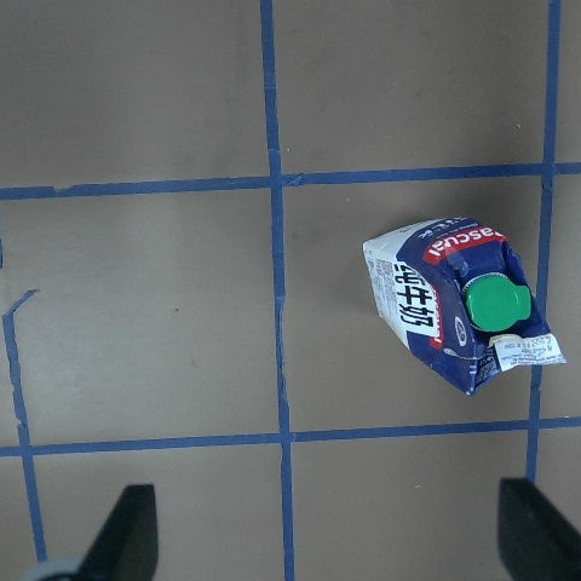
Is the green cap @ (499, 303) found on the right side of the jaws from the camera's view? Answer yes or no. Yes
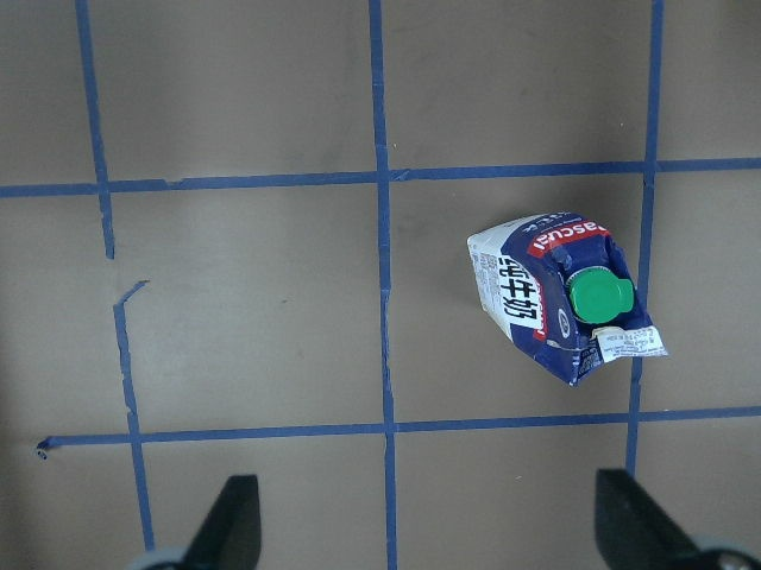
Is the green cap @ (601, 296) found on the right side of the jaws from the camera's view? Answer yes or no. Yes
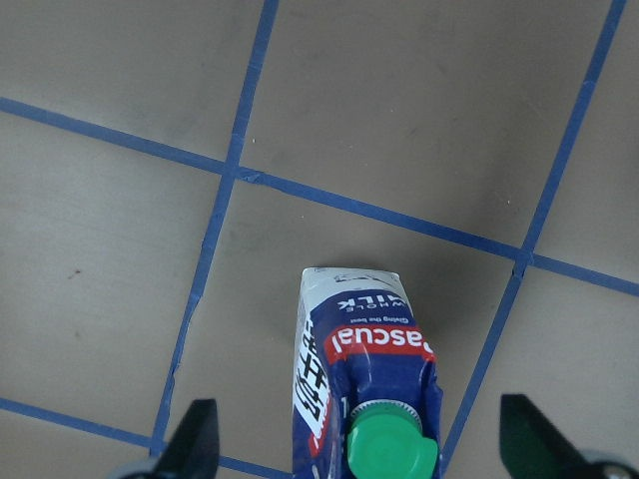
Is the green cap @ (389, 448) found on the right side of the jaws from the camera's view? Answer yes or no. Yes
